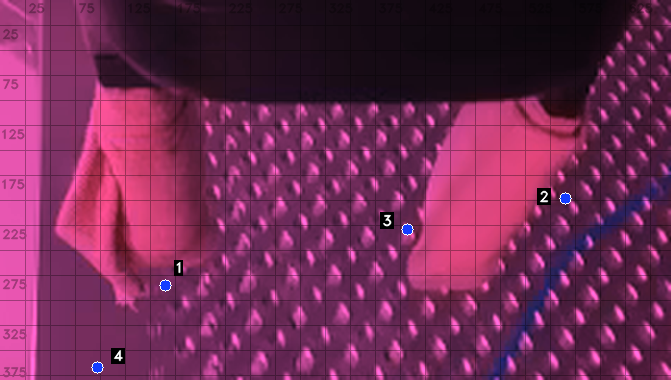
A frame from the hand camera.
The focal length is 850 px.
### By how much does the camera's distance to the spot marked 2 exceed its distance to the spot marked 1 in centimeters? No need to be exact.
Depth difference is 7 cm.

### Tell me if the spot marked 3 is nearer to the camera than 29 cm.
No.

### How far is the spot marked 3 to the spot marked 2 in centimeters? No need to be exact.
It's about 9 cm.

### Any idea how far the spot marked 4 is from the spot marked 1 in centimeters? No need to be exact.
Just about 5 cm.

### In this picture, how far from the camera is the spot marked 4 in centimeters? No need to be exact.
Close to 36 cm.

